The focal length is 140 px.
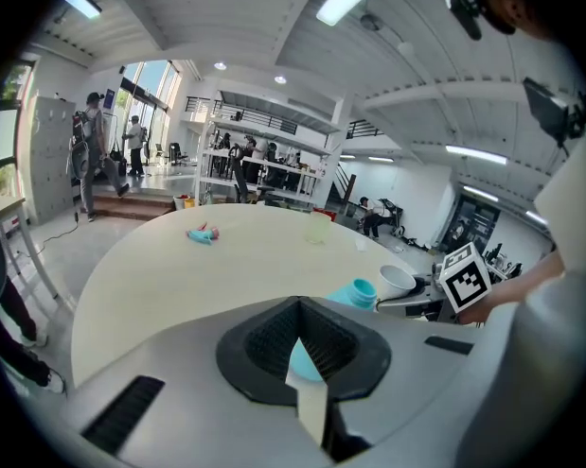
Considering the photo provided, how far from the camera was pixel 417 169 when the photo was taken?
3567mm

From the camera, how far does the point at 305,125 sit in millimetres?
2105

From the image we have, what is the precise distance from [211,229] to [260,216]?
0.29 m

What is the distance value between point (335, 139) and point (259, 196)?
170.3 cm

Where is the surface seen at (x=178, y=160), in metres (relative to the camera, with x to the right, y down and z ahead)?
(-5.435, -3.438, 5.219)

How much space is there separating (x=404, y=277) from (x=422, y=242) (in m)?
5.27

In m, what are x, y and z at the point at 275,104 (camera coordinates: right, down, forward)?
(-0.239, -1.738, 1.497)

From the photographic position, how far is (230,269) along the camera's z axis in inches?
11.23

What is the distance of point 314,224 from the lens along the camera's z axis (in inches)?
19.05

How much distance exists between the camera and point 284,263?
0.36 m

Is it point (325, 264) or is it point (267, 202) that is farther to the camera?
point (267, 202)

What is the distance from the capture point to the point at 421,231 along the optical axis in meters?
3.68

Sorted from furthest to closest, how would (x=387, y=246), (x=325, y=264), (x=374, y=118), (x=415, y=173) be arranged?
1. (x=415, y=173)
2. (x=387, y=246)
3. (x=374, y=118)
4. (x=325, y=264)

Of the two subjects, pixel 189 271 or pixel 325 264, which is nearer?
pixel 189 271

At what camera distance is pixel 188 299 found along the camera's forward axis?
0.19 meters

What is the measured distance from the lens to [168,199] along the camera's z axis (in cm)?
188.9

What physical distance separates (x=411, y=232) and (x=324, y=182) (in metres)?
3.86

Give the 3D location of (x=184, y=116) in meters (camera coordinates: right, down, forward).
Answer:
(-5.172, -5.463, 4.538)

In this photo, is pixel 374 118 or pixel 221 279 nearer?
pixel 221 279

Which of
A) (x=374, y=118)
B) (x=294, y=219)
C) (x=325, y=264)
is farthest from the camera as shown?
(x=374, y=118)

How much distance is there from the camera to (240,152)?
4.284 ft

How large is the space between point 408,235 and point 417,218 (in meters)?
0.64

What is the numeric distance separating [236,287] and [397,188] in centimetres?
584.0
